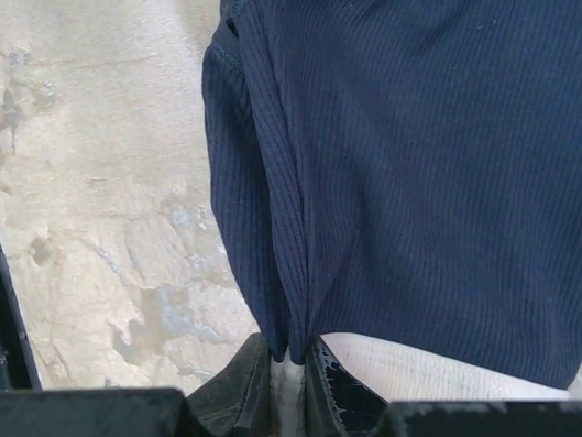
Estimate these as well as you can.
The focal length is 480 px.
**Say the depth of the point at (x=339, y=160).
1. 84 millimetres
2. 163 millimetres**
2.

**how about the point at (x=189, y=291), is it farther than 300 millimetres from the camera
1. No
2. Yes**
1.

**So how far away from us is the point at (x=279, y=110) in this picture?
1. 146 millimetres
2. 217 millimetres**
1.

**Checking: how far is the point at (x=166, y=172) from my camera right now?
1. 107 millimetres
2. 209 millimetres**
2.

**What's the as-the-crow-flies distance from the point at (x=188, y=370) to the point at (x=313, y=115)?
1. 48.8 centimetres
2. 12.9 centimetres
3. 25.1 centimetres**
2.

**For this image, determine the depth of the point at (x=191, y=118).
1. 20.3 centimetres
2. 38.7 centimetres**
1.

